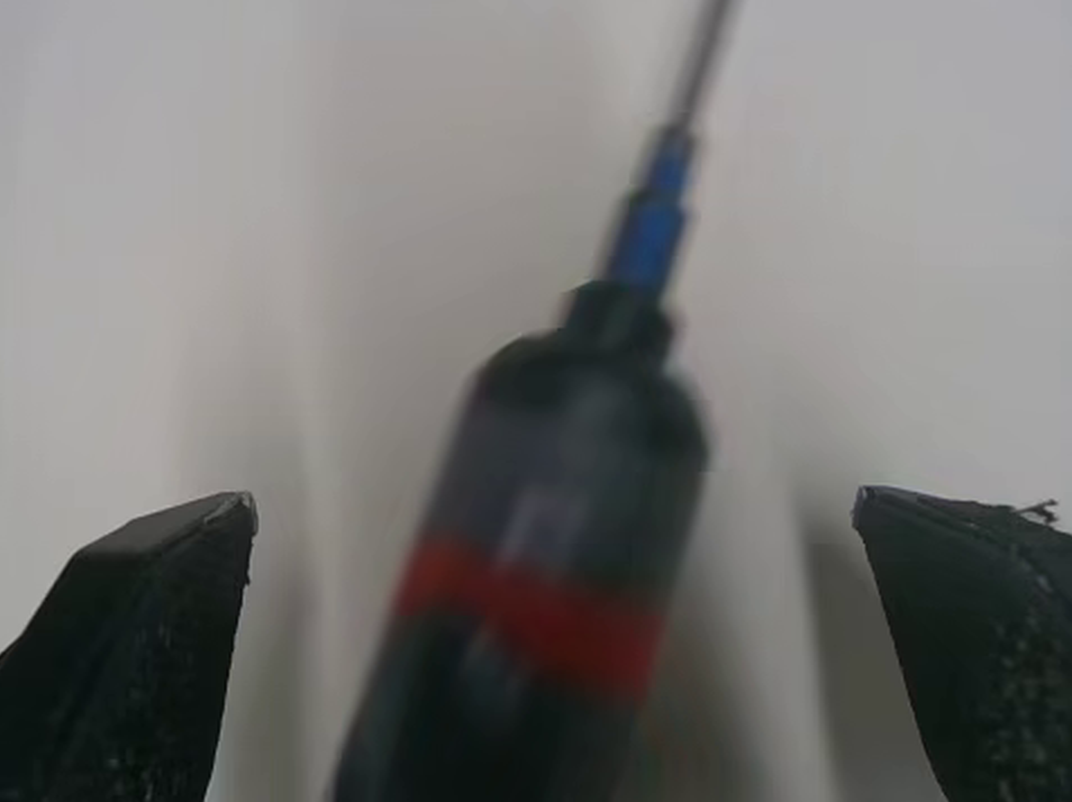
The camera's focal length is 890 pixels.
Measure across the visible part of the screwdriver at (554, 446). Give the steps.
Actual span ≈ 2.8 cm
Opposite edges: (460, 416), (697, 493)
Span in the image = √((697 − 460)² + (493 − 416)²) = 249 px
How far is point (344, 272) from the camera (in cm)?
15.3
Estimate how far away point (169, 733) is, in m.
0.07
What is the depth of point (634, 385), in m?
0.10
